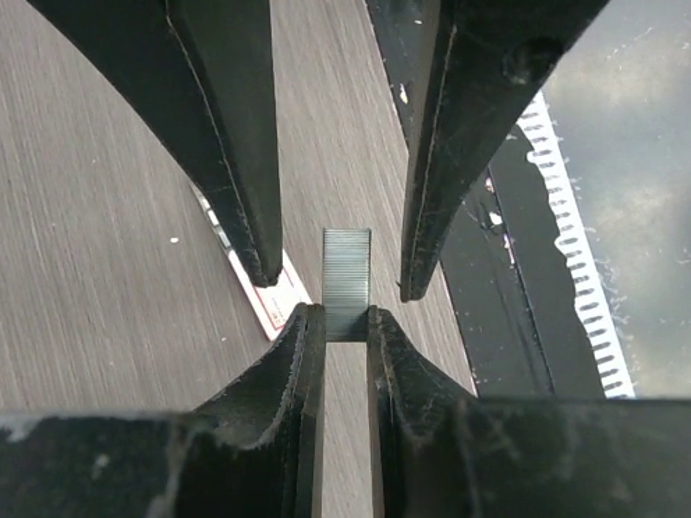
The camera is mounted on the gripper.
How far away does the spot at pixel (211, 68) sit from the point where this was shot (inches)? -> ~3.5 in.
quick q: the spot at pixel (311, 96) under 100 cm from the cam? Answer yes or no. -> Yes.
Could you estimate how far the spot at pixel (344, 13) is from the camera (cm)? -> ~44.4 cm.
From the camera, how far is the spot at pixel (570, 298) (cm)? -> ~43.5 cm.
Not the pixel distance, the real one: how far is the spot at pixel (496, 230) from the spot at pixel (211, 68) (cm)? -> ~37.4 cm.
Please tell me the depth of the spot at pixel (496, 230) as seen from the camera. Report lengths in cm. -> ~43.5 cm.
